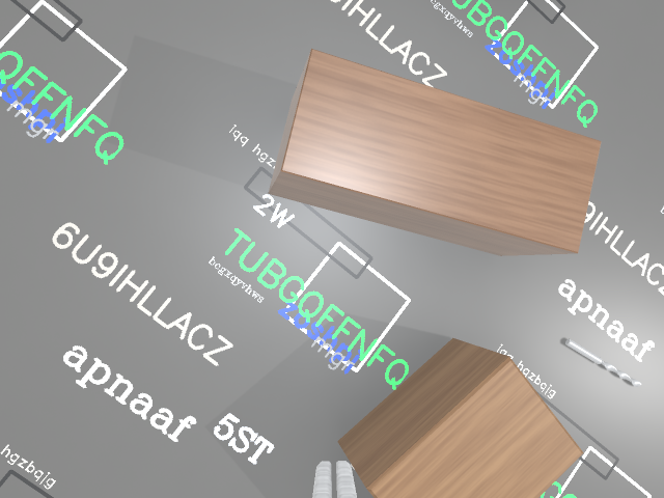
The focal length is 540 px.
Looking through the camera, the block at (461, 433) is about 9.1 inches away.
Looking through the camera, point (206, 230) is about 10.9 inches away.
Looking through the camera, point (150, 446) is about 10.6 inches away.
